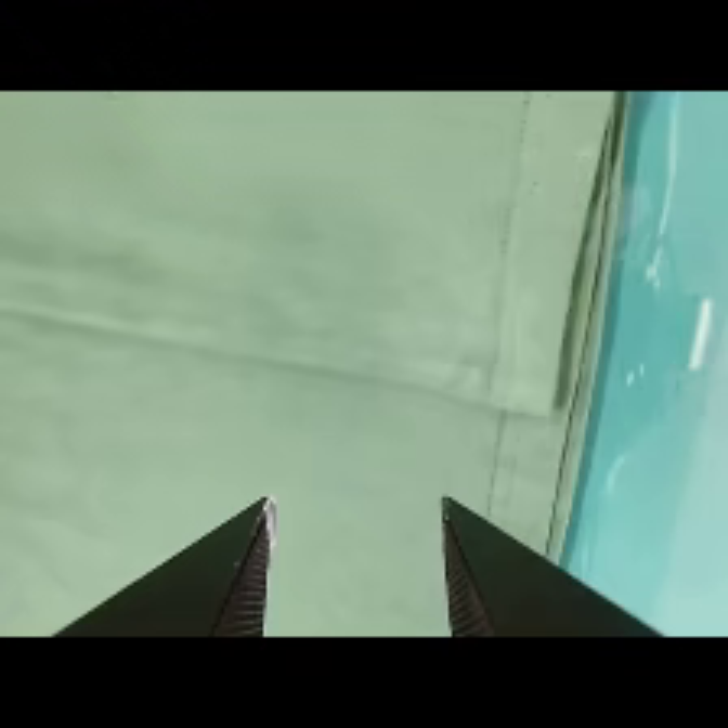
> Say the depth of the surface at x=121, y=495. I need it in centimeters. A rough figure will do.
Roughly 32 centimeters.
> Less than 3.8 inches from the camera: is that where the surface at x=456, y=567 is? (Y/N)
N
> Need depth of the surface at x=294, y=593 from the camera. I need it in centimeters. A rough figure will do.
Somewhere near 31 centimeters.
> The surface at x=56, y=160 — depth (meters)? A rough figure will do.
About 0.28 meters.
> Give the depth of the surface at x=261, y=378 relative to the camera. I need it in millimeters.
Close to 284 millimeters.
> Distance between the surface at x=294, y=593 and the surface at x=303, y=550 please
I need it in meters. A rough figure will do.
Just about 0.02 meters.
